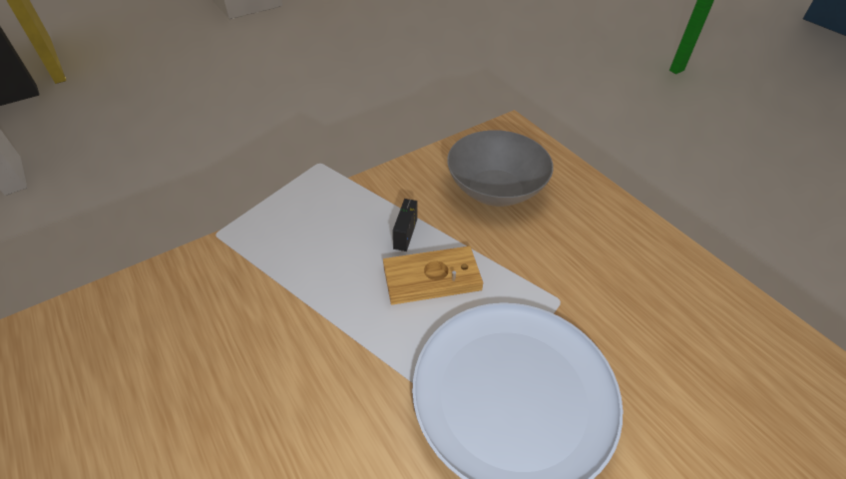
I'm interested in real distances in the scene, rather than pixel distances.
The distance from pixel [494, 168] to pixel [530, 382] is 38.3 centimetres.
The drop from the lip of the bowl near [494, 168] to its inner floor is 5.3 centimetres.
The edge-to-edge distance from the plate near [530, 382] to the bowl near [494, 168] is 16.1 centimetres.
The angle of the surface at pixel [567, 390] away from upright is 90 degrees.
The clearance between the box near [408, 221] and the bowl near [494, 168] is 6.5 centimetres.
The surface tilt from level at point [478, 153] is 52 degrees.
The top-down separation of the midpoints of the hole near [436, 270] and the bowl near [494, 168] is 20.9 centimetres.
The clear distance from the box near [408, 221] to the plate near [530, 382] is 13.7 centimetres.
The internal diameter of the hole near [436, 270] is 3.3 centimetres.
